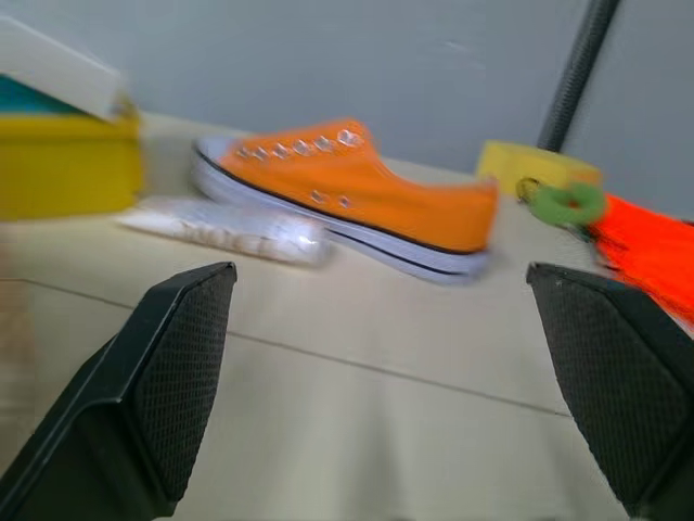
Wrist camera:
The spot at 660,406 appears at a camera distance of 6 cm.
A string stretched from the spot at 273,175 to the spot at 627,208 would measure 36 cm.
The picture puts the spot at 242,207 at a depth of 33 cm.
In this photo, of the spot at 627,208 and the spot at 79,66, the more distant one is the spot at 627,208.
